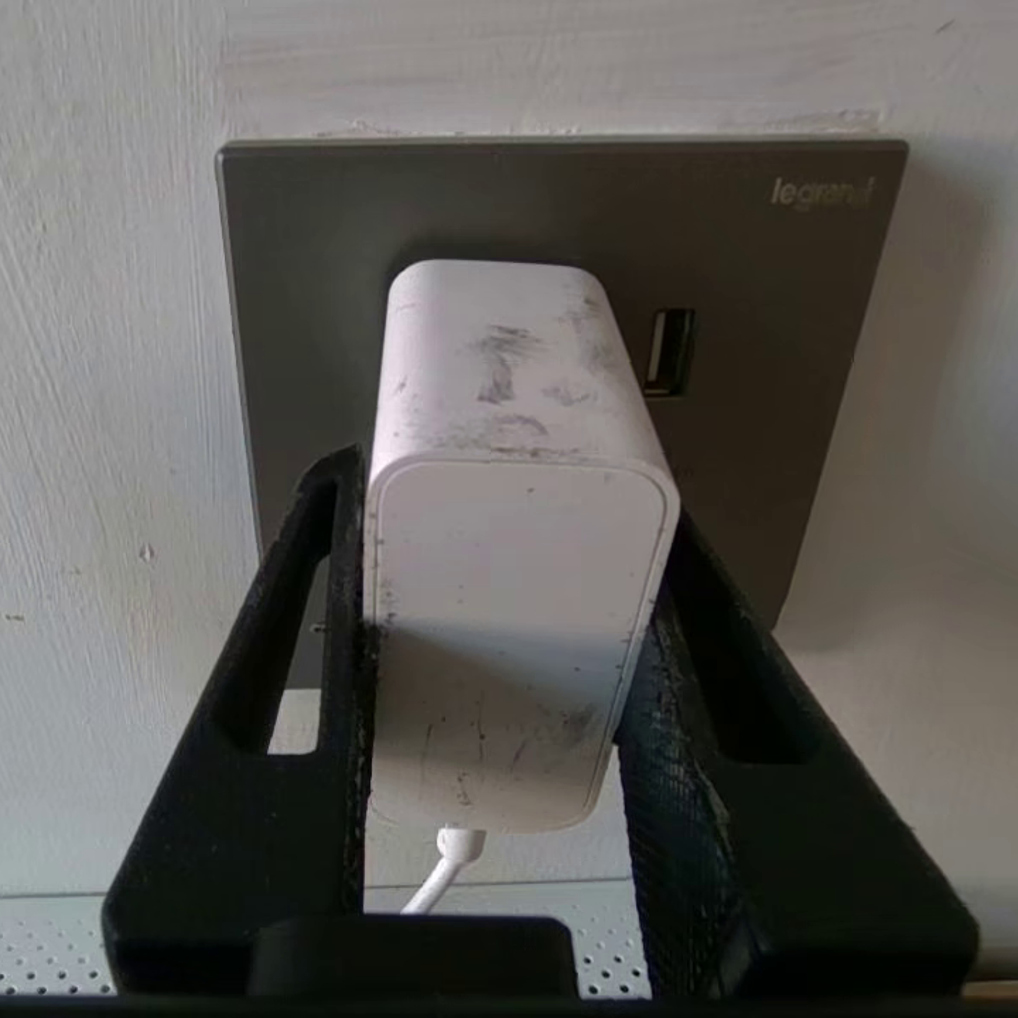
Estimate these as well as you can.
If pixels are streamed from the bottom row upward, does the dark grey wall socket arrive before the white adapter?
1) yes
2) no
2
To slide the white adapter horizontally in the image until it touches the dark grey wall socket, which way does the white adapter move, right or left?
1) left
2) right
2
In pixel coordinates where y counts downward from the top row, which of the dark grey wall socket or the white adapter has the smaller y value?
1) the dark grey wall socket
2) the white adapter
1
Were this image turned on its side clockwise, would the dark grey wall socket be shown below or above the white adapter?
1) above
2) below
2
